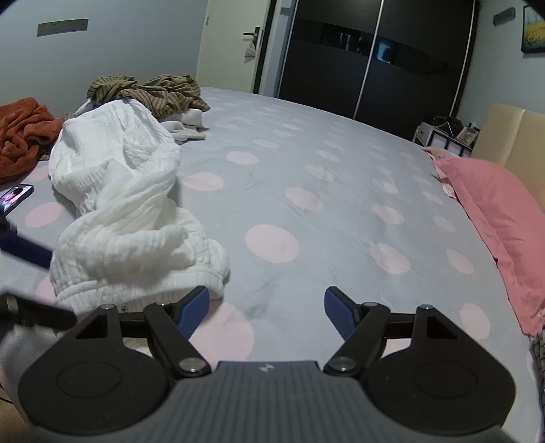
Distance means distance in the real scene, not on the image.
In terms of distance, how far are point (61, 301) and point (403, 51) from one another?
104.58 inches

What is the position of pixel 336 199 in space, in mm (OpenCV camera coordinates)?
(120, -58, 462)

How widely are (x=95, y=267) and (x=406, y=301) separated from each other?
32.6 centimetres

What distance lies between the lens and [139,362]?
5.2 cm

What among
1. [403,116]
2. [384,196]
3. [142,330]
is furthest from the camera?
[403,116]

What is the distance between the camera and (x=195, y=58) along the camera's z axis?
2245mm

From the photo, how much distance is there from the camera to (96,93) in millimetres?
445

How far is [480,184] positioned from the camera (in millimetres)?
592

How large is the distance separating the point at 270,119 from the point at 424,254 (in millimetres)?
738

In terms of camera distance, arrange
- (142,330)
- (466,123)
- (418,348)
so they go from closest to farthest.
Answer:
(418,348) → (142,330) → (466,123)

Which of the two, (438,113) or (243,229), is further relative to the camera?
(438,113)

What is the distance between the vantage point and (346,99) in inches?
83.94

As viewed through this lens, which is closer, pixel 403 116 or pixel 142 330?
pixel 142 330

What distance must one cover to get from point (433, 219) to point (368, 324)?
0.540 meters

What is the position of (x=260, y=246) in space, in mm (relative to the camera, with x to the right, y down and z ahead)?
(-13, 19, 315)

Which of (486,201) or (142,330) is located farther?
(486,201)

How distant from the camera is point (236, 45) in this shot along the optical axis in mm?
2058

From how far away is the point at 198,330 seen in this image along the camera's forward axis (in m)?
0.209

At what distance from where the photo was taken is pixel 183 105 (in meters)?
0.548

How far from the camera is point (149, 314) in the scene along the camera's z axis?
8.1cm

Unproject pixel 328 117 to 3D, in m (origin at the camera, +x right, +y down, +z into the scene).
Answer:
(0.301, -0.595, 1.220)

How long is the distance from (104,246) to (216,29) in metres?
2.884

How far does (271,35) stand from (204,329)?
2.640 m
